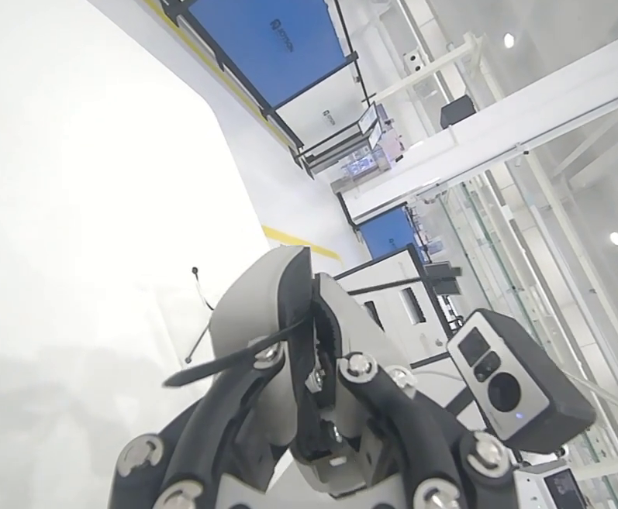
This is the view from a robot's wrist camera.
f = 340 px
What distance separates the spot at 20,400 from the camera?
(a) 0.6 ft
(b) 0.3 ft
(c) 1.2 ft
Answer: (a) 0.6 ft
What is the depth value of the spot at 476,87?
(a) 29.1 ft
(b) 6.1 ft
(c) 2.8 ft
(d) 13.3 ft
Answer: (d) 13.3 ft
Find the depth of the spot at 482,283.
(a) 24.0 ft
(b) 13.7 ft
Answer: (b) 13.7 ft
